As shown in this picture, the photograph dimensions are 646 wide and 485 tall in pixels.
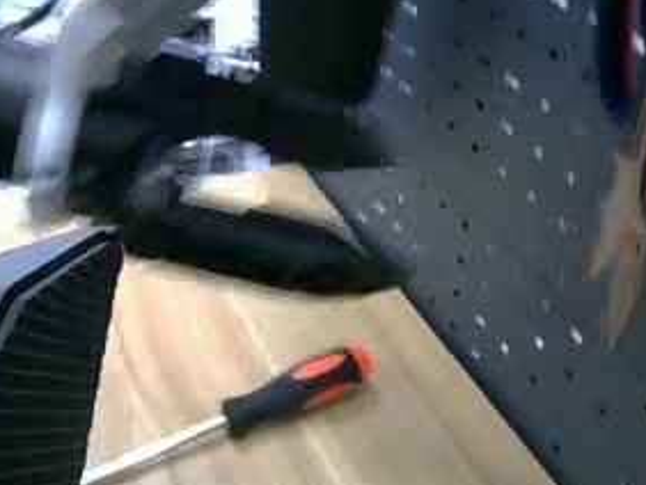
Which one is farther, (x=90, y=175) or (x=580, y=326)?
(x=580, y=326)

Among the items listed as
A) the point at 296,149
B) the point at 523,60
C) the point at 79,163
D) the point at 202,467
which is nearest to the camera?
the point at 79,163

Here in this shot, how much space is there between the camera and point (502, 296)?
0.449 meters

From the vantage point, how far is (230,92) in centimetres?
30.1

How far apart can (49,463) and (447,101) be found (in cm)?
38.5

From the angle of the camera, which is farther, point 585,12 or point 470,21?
point 470,21

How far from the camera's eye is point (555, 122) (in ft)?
1.190

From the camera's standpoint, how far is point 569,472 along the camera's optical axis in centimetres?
43.1

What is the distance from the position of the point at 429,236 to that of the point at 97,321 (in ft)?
1.391

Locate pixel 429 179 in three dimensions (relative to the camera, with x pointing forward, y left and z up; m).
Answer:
(0.494, -0.059, 0.035)

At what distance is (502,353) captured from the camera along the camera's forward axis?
465mm

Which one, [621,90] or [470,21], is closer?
[621,90]

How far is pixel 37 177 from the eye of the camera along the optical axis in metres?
0.262

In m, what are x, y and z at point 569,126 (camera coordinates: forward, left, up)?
(0.354, -0.098, 0.046)

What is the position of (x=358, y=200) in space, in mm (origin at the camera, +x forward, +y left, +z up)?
(601, -24, 29)

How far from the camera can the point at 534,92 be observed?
372 mm

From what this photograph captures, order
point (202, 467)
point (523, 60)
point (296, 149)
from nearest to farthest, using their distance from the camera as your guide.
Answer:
point (296, 149) < point (523, 60) < point (202, 467)

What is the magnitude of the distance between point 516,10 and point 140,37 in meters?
0.183

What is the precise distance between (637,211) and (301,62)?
5.86 inches

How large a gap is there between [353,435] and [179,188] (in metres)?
0.228

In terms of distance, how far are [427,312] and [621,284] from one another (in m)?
0.199

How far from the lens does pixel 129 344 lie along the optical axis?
0.523 m

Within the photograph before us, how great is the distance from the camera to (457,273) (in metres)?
0.492
